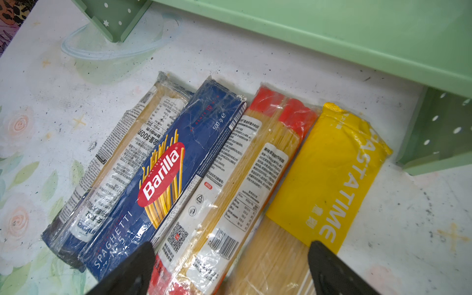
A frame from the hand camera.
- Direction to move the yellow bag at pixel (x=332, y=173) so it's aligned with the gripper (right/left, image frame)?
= left
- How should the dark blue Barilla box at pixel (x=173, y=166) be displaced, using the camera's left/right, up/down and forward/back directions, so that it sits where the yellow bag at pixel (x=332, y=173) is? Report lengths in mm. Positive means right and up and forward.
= (176, -6, -20)
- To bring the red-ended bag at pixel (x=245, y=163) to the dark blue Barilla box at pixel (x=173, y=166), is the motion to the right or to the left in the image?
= left
